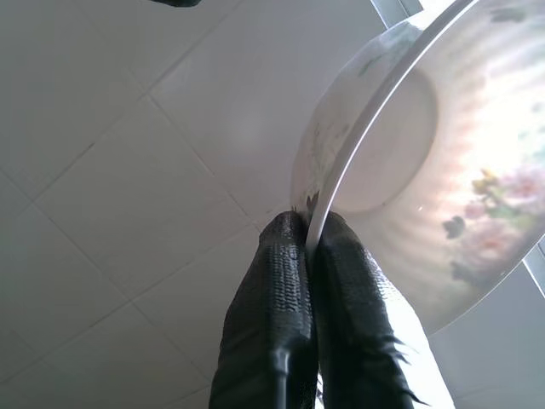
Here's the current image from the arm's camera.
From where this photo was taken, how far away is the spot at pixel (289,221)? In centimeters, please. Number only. 8.4
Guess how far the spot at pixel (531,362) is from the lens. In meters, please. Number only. 0.449
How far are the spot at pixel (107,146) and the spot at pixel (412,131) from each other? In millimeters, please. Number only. 384
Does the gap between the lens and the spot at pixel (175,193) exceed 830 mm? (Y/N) N.
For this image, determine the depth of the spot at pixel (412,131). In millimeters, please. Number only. 165
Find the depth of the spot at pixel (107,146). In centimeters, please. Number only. 43.2
